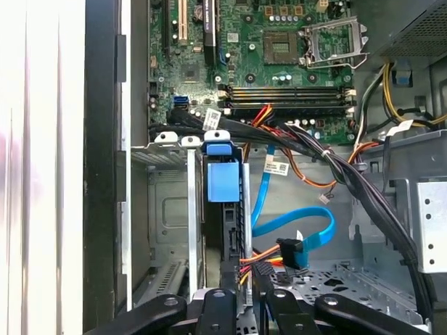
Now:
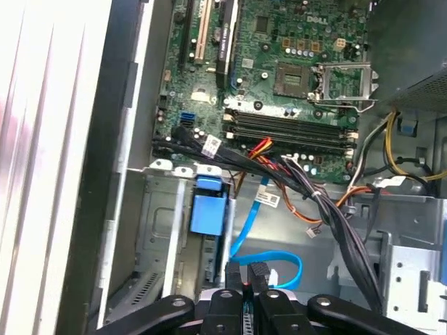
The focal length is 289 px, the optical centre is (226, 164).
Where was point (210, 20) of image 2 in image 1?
[187, 0]
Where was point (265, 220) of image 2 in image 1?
[276, 193]
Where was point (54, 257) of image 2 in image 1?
[65, 266]
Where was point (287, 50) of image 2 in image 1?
[271, 18]
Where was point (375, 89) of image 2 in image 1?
[366, 42]
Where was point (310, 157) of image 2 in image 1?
[312, 121]
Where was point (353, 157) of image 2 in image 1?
[354, 115]
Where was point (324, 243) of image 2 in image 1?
[339, 208]
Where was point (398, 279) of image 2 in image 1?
[428, 216]
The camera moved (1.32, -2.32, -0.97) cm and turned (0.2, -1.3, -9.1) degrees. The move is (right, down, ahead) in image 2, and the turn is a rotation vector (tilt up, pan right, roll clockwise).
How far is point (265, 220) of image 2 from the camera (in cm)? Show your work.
Match in image 1: (276, 193)
Lens distortion: small
Without the rotation = (276, 193) rotated by (-0.2, 1.3, 9.1) degrees = (277, 202)
Shift in y = 202 - 220 = -18 px
Pixels from centre = 202 - 164 = 38 px
Depth = (focal length × move down - pixels from centre × move ahead) / shift = (289 × (-2.32) - 38 × (-0.97)) / (-18) = (-670.48 - (-36.86)) / (-18) = -633.62 / (-18) = 35.2 cm
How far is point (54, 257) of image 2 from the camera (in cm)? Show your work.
Match in image 1: (65, 266)
Lens distortion: small
Without the rotation = (65, 266) rotated by (-0.2, 1.3, 9.1) degrees = (59, 240)
Shift in y = 240 - 257 = -17 px
Pixels from centre = 240 - 164 = 76 px
Depth = (focal length × move down - pixels from centre × move ahead) / shift = (289 × (-2.32) - 76 × (-0.97)) / (-17) = (-670.48 - (-73.72)) / (-17) = -596.76 / (-17) = 35.1 cm
